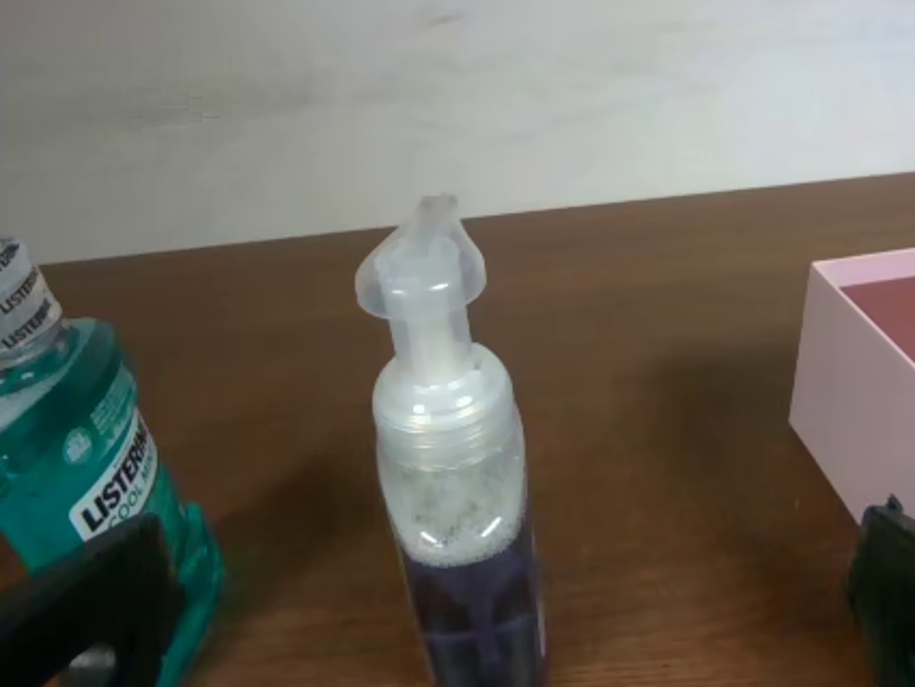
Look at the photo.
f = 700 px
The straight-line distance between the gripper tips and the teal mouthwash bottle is 18 centimeters.
